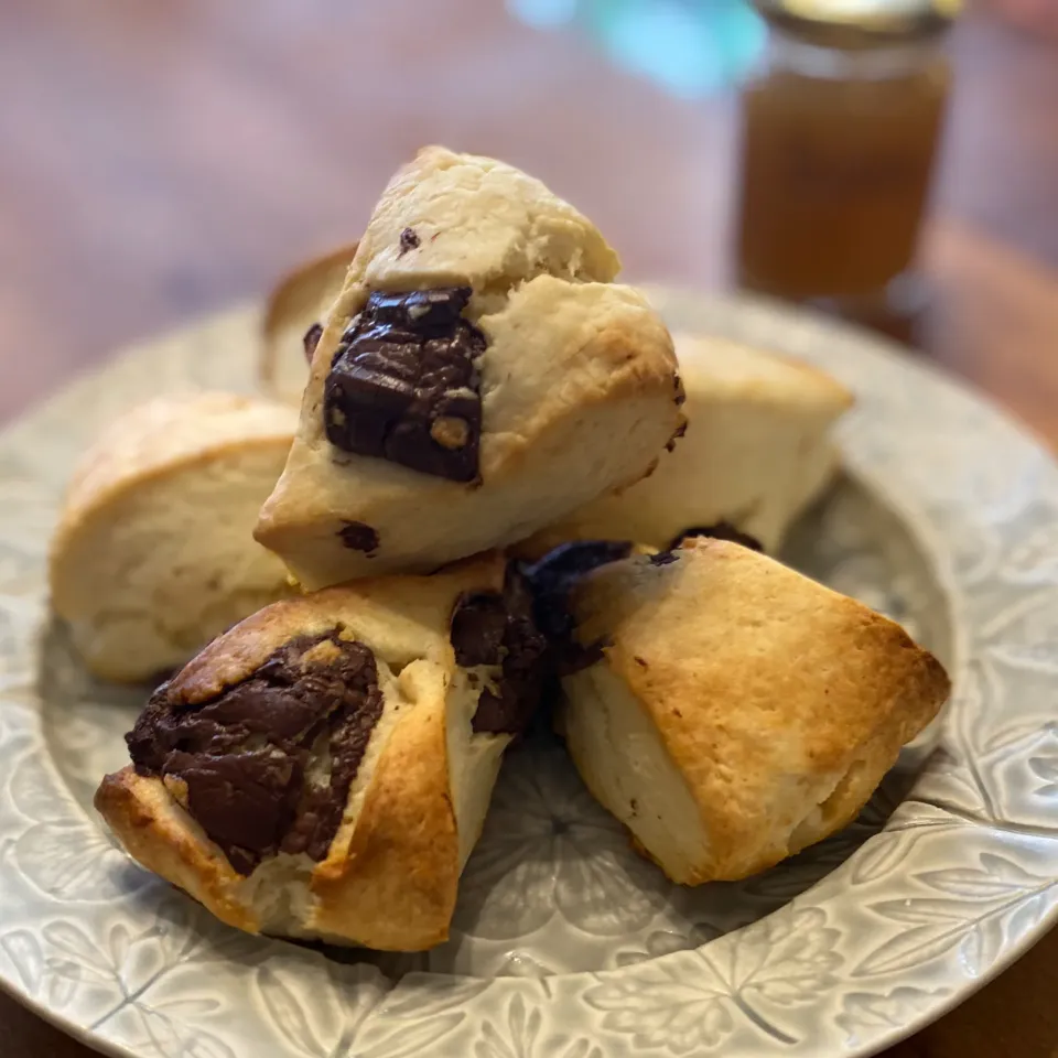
Tell me if the amber liquid in jar would slide into a 10 cm opening without touching the sides.
yes
Tell me if the chocolate chunk at x=267, y=747 would slide into a 2 cm opening without touching the sides.
no
Tell me if the golden brown scone at x=334, y=755 would slide into a 3 cm opening without touching the sides.
no
